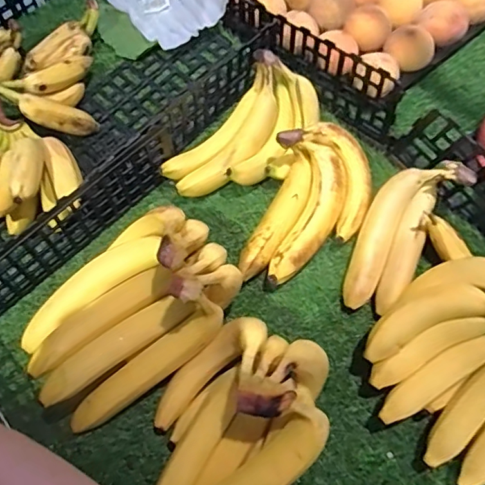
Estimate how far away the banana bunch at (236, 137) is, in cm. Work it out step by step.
Opposite edges: (289, 69), (184, 197)
True span ≈ 22.8 cm
Span in pixels = √((289 - 184)² + (197 - 69)²) = 166 px
Focal length ≈ 490 px
Distance from the camera = focal length × true span / span in pixels = 490 × 22.8 / 166 = 67.3 cm
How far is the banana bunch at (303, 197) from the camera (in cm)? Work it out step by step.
Opposite edges: (327, 121), (277, 285)
True span ≈ 22.3 cm
Span in pixels = √((327 - 277)² + (285 - 121)²) = 171 px
Distance from the camera = focal length × true span / span in pixels = 490 × 22.3 / 171 = 63.9 cm
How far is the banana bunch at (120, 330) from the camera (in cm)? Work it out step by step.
Opposite edges: (40, 404), (223, 246)
True span ≈ 27.9 cm
Span in pixels = √((223 - 40)² + (404 - 246)²) = 242 px
Distance from the camera = focal length × true span / span in pixels = 490 × 27.9 / 242 = 56.5 cm
